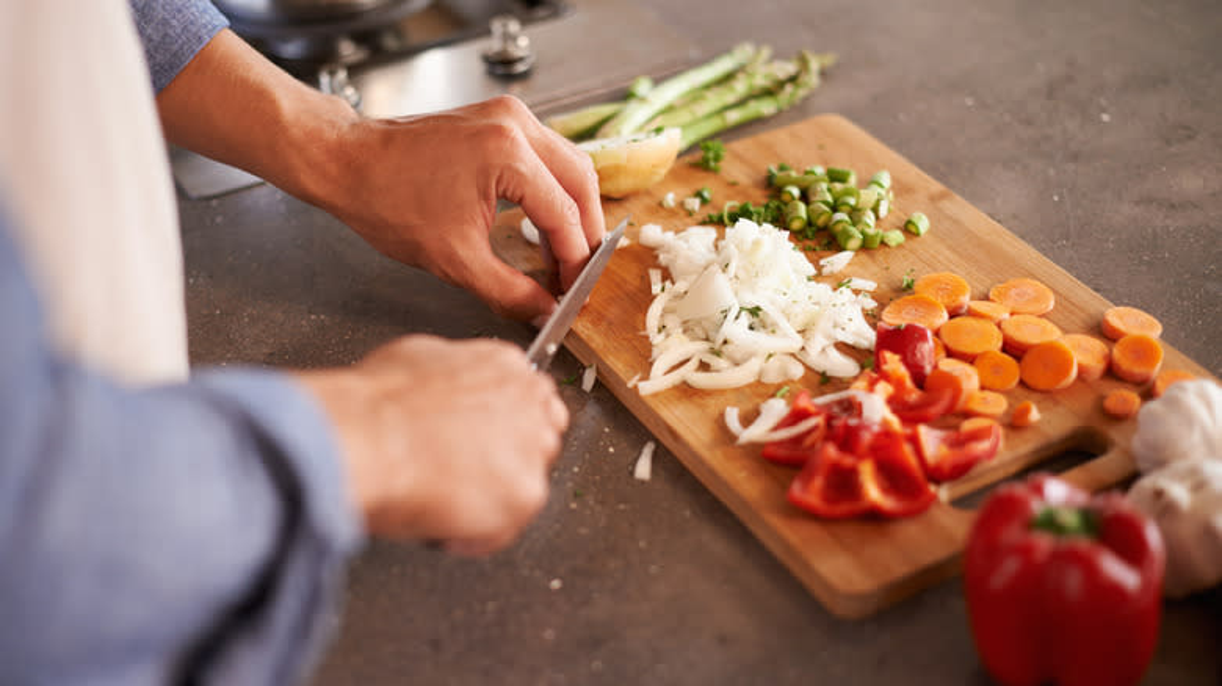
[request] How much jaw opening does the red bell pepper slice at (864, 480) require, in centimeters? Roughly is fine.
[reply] Around 3cm across.
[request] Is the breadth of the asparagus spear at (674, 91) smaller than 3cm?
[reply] Yes.
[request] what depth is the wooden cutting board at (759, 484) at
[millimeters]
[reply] Roughly 695mm.
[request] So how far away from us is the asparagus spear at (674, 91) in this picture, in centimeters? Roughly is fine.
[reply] Approximately 100cm.
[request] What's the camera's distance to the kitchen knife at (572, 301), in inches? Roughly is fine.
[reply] I'd say 30in.
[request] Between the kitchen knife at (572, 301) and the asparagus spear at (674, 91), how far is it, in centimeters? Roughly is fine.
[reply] My estimate is 29cm.
